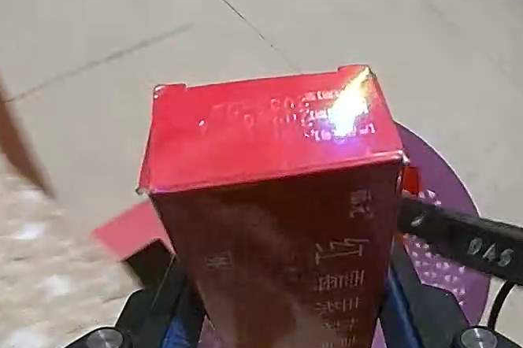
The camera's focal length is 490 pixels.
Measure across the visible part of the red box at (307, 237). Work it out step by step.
Real span ≈ 4.0 cm
Edges: (175, 251), (395, 228)
Apparent span = √((395 − 175)² + (251 − 228)²) = 221 px
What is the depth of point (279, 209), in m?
0.079
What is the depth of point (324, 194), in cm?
7.8
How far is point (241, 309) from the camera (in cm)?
10.1
